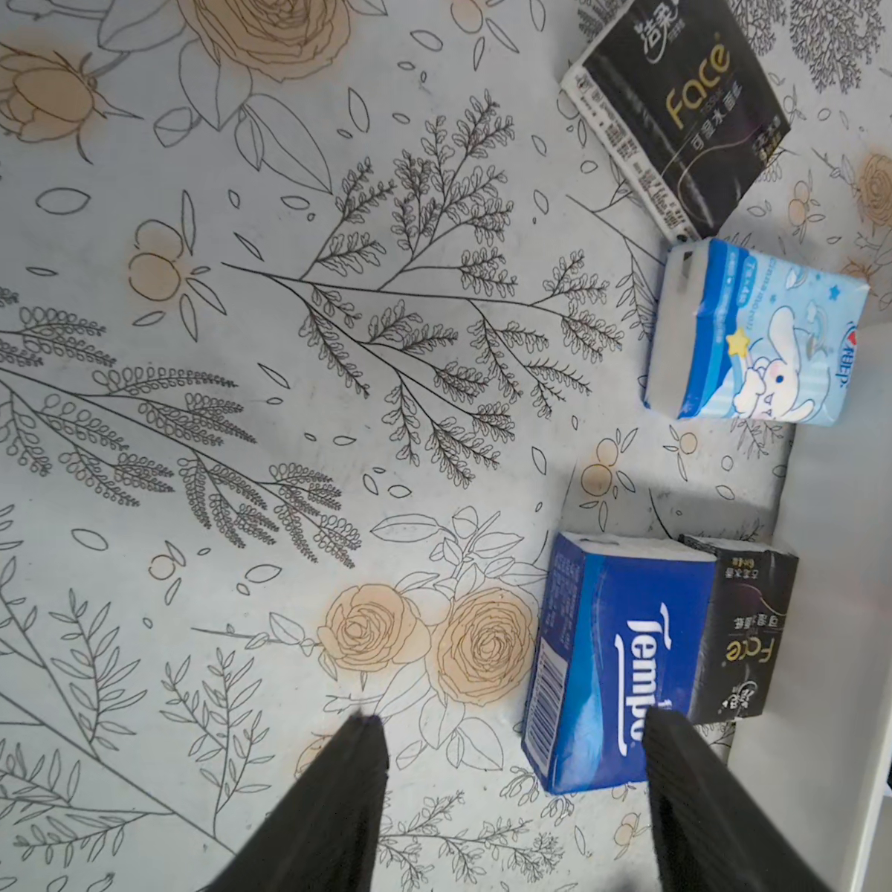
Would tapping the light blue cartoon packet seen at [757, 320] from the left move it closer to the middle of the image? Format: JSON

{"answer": "no"}

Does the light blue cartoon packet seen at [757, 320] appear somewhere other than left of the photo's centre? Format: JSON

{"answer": "yes"}

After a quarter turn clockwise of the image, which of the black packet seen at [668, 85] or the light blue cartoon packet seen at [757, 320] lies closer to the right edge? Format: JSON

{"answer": "the black packet"}

